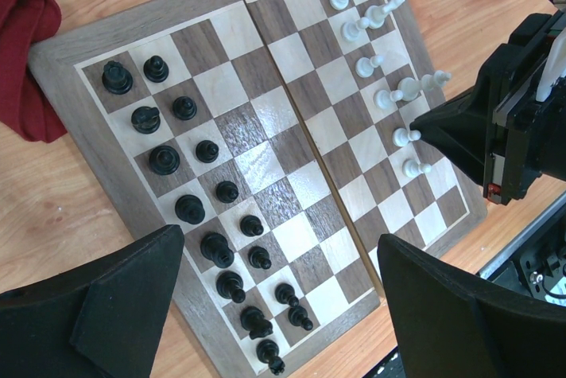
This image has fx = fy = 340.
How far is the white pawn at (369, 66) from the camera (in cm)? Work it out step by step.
Physical span: about 2.1 cm
Edges: (355, 69), (380, 64)
Span in the image = sqrt((380 - 355)^2 + (69 - 64)^2) = 25 px
Depth = focal length * physical span / span in the image = 340 * 2.1 / 25 = 28.6 cm
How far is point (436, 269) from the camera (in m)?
0.10
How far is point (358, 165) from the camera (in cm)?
28.3
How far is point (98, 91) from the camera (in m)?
0.21
